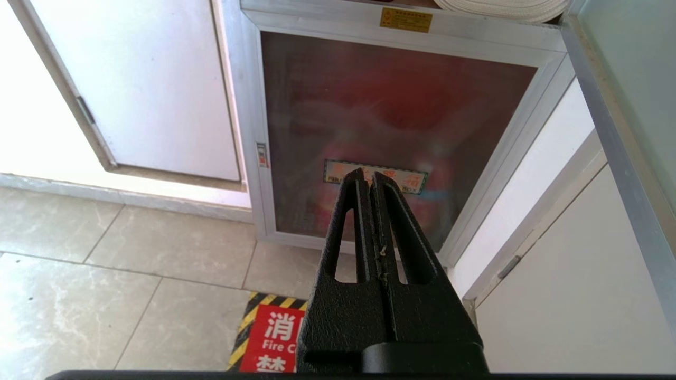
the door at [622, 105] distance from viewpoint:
0.402 metres
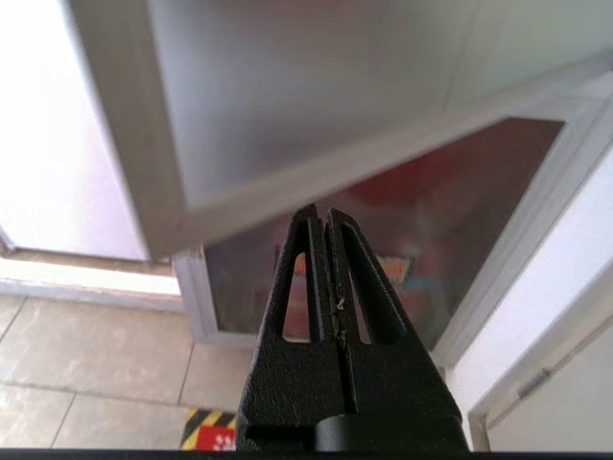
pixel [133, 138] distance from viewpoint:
0.212 metres
